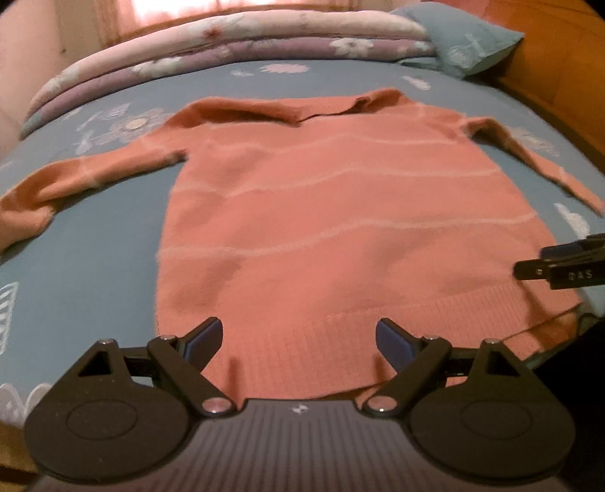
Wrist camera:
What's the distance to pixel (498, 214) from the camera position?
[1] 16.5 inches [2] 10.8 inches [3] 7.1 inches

2

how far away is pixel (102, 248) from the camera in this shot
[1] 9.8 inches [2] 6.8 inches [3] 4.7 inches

1

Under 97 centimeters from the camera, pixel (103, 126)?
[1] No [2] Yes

2

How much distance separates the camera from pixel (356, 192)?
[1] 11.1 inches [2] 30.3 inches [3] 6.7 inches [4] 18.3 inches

1

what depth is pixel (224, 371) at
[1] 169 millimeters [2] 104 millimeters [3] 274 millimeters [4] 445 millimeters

1

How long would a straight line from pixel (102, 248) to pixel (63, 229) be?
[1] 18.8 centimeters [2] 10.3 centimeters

2

